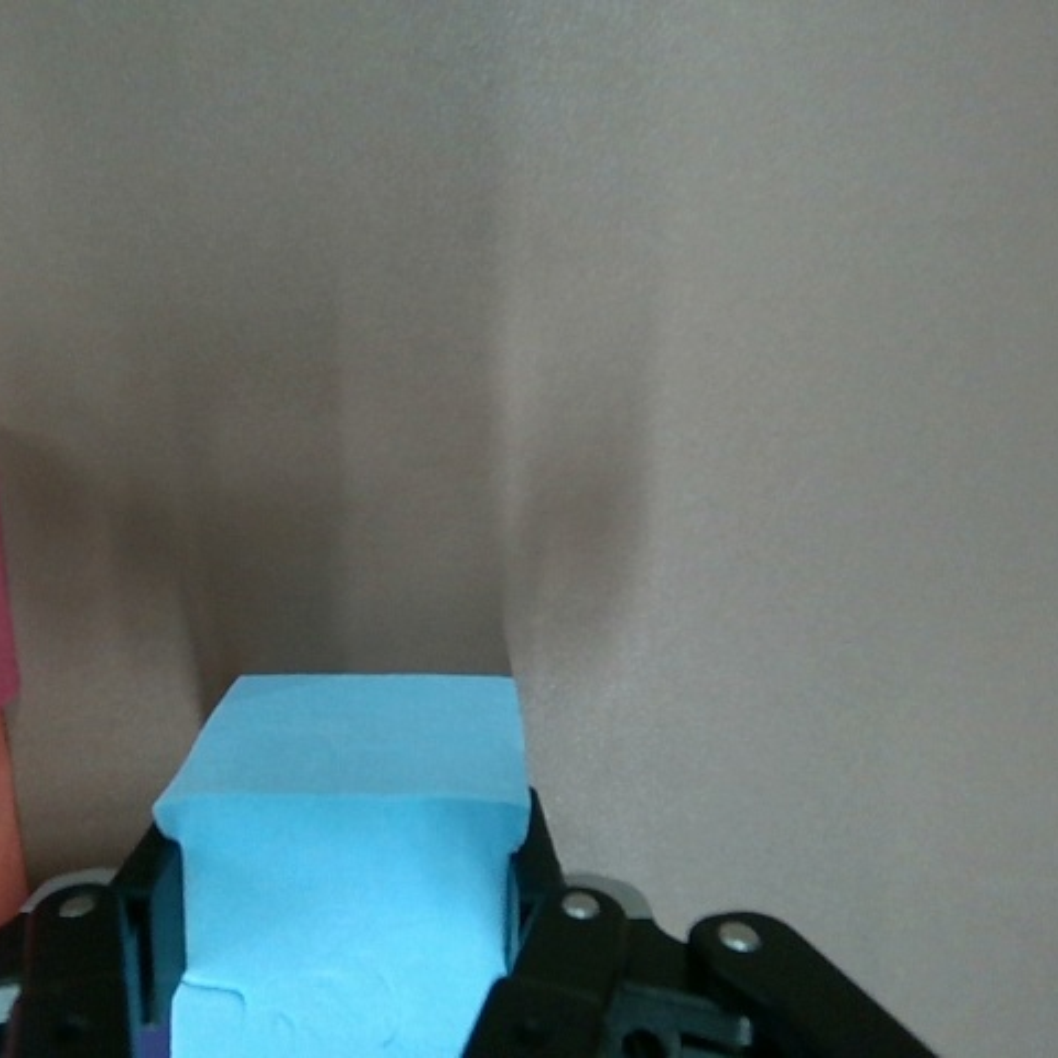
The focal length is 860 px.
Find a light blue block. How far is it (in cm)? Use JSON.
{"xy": [344, 814], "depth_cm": 13.1}
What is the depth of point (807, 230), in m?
0.16
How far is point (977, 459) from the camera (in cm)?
16.5
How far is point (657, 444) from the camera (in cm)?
16.8
